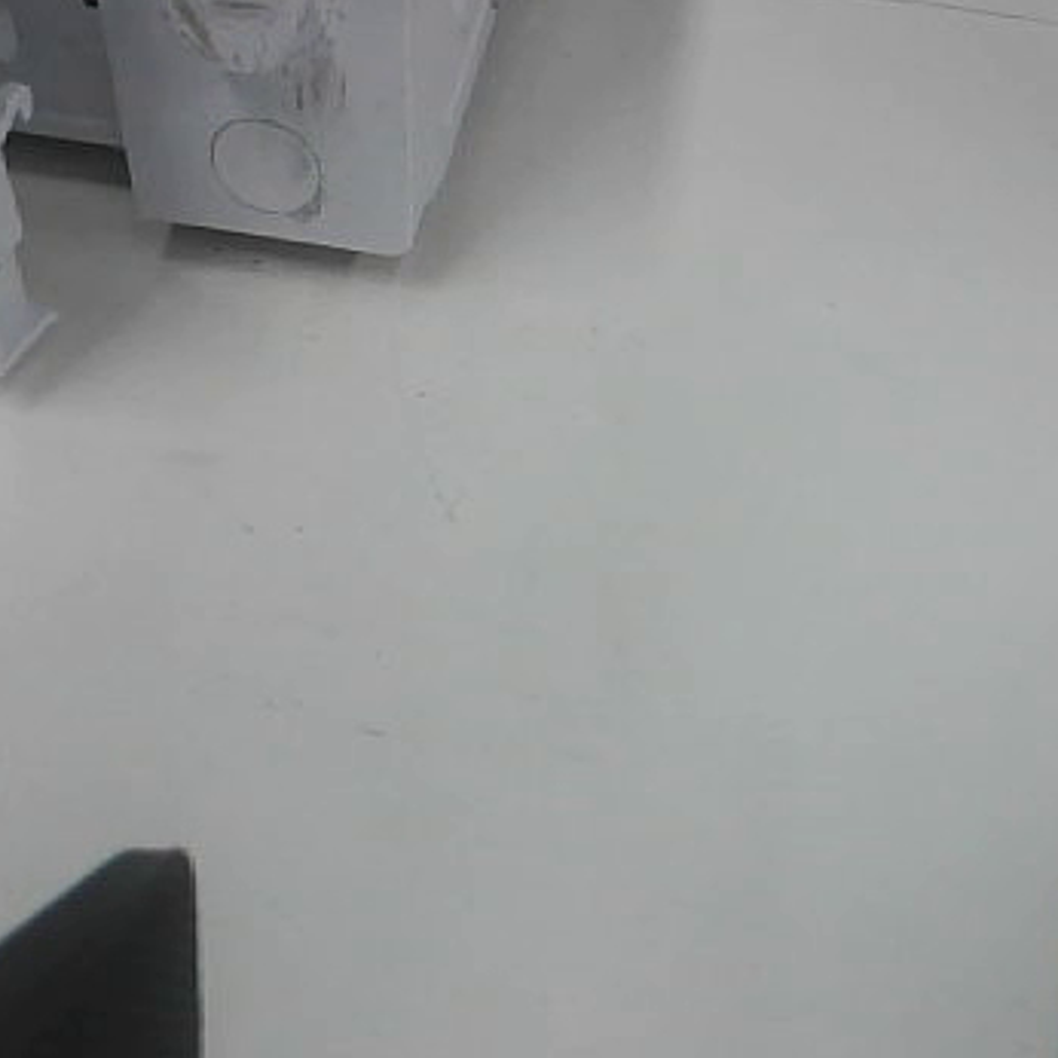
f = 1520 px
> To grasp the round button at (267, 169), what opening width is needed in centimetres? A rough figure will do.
Roughly 3cm
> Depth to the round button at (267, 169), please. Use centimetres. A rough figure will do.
Roughly 49cm
